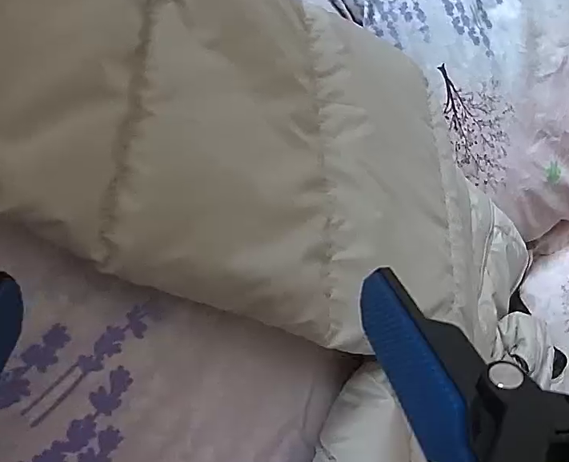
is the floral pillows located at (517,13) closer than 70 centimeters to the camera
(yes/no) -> Yes
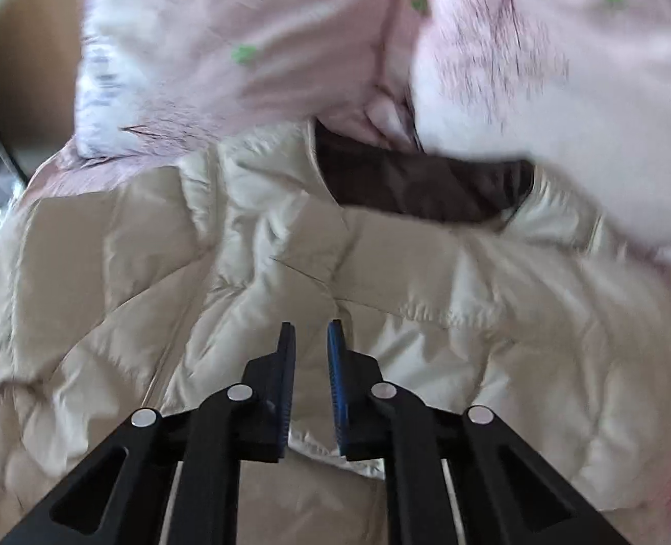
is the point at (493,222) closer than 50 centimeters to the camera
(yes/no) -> Yes
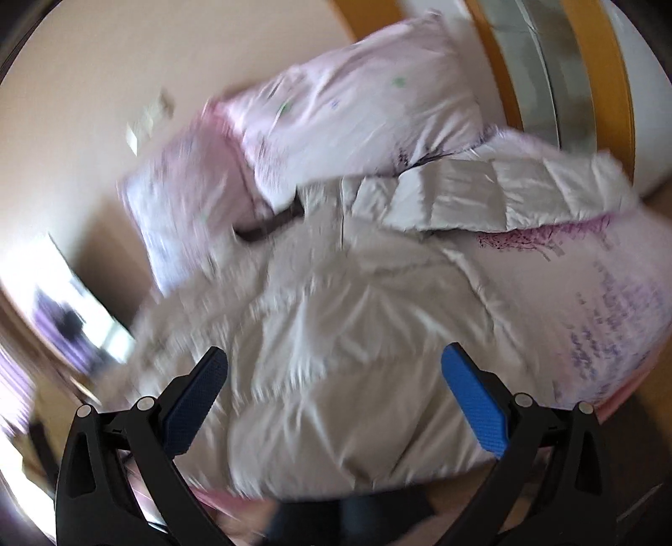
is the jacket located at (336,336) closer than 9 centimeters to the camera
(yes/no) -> No
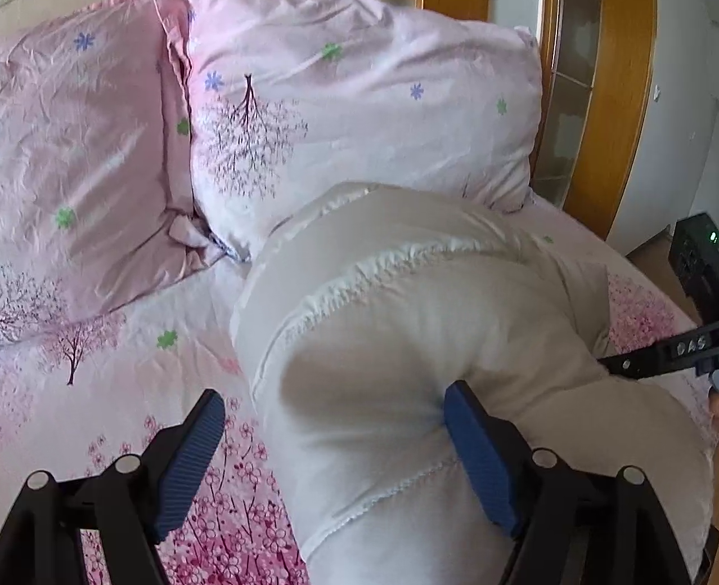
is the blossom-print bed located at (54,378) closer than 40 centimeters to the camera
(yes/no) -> Yes
